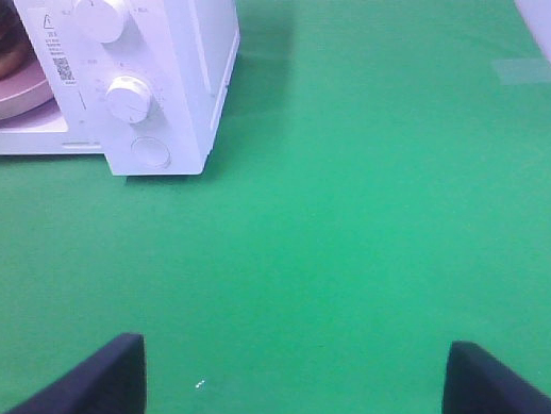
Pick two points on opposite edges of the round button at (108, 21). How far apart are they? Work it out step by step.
Actual size ≈ 3.8 cm
Opposite edges: (76, 21), (127, 21)
Size in pixels = 127 − 76 = 51 px
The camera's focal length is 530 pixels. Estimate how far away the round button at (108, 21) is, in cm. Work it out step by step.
Distance from the camera = focal length × actual size ÷ size in pixels = 530 × 3.8 ÷ 51 = 39.5 cm
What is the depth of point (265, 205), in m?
0.514
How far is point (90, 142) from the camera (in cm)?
51.5
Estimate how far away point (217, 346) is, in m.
0.409
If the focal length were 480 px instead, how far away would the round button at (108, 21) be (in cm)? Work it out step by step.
Distance from the camera = focal length × actual size ÷ size in pixels = 480 × 3.8 ÷ 51 = 35.8 cm
